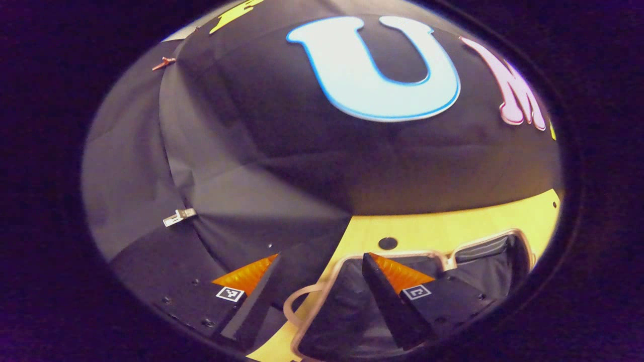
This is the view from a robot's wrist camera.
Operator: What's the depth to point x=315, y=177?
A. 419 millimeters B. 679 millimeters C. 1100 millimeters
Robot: A
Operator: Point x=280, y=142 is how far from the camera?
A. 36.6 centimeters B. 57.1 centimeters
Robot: A
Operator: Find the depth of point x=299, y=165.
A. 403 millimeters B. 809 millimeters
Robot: A
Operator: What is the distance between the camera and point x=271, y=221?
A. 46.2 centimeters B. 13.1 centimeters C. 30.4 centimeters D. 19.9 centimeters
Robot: A
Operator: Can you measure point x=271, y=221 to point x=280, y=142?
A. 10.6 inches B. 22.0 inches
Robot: A
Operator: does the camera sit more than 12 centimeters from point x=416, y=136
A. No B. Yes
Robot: B
